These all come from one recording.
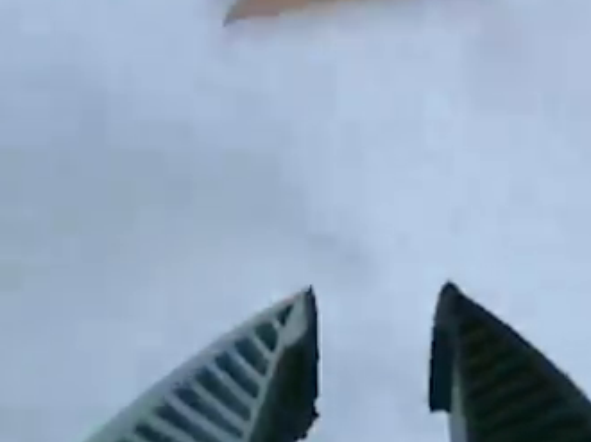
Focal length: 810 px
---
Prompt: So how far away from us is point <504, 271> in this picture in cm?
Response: 16.0 centimeters

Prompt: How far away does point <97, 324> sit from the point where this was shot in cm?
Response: 17.9 centimeters

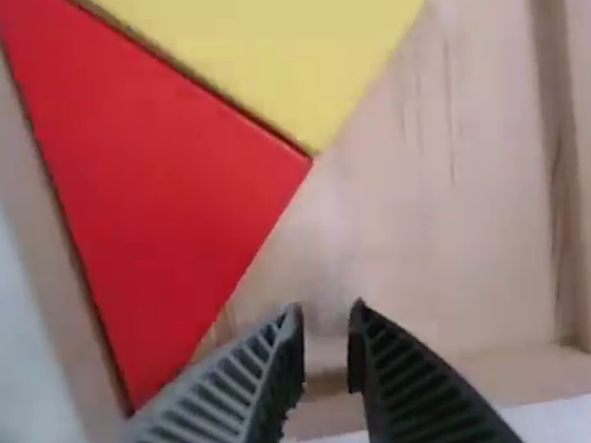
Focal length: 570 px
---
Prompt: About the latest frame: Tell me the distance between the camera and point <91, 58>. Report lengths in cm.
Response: 10.9 centimeters

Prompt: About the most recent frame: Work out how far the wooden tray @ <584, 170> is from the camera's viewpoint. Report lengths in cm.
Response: 11.1 centimeters

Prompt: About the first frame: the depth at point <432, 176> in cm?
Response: 15.6 centimeters

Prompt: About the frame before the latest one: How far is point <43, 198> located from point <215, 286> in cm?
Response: 3.9 centimeters

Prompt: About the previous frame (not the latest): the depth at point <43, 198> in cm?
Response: 17.0 centimeters

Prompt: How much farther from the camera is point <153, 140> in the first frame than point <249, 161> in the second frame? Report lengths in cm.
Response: 5.1 centimeters

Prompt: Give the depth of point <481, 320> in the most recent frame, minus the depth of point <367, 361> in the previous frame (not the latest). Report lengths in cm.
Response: -4.7 centimeters

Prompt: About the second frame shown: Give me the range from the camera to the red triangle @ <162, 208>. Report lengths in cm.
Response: 11.5 centimeters

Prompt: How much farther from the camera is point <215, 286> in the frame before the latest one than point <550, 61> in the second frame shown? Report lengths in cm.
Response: 6.2 centimeters

